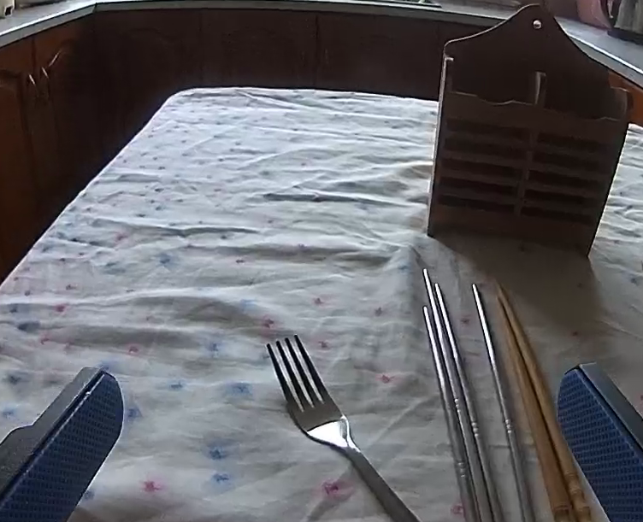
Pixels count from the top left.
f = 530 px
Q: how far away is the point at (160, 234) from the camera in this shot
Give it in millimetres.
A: The point at (160, 234) sits about 393 mm away.
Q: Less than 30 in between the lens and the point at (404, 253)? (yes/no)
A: Yes.
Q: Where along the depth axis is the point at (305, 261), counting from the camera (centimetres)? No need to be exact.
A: I'd estimate 37 cm.
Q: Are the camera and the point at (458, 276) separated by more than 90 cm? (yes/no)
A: No.
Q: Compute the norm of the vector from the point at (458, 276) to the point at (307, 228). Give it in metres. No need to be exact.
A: Just about 0.12 m.
